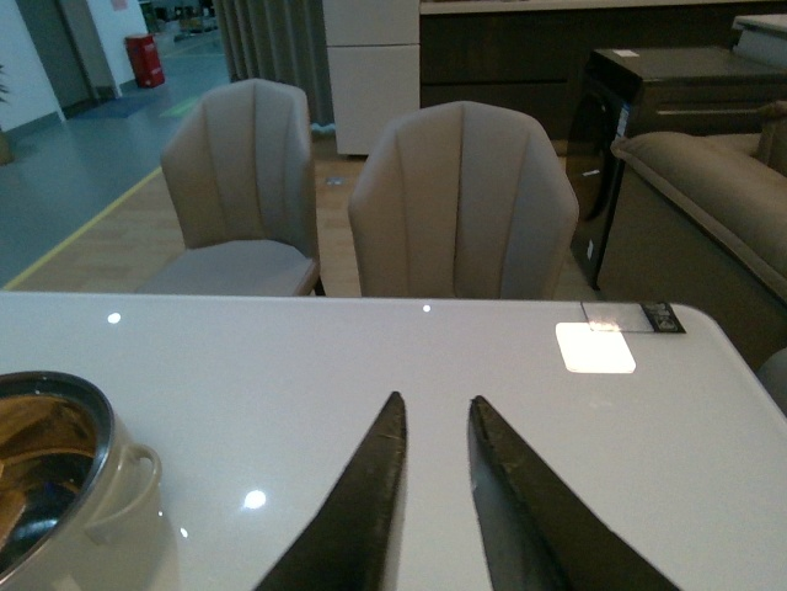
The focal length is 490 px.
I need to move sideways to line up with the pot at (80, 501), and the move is 23.3 centimeters left.
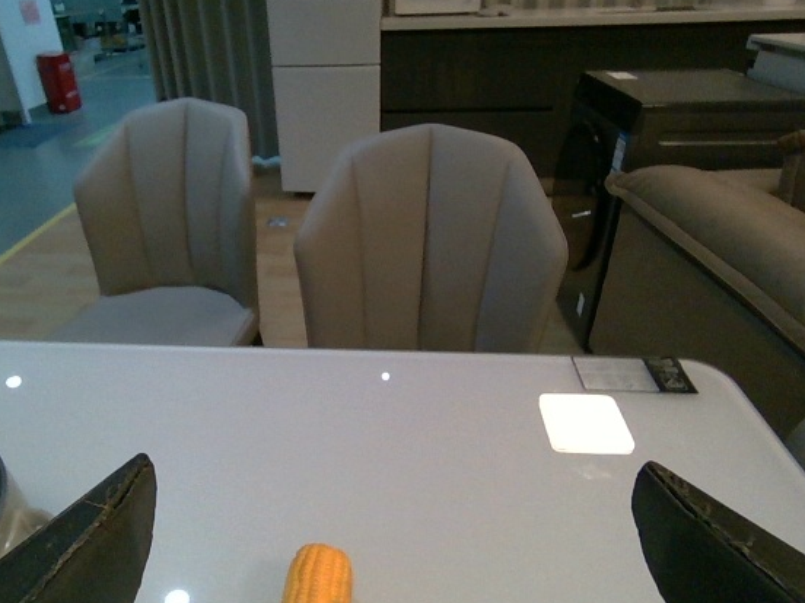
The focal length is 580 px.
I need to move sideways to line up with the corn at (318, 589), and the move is 2.8 centimeters left.
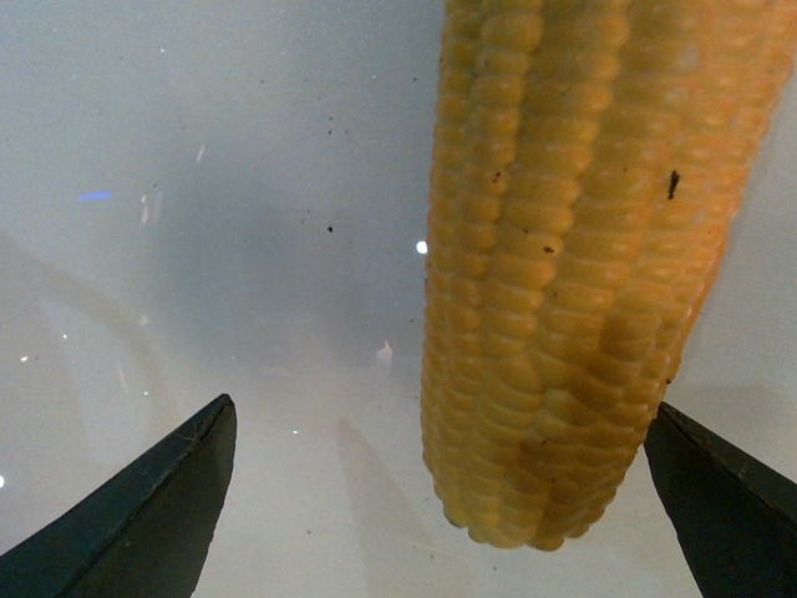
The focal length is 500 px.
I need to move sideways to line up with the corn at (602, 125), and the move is 1.6 centimeters right.
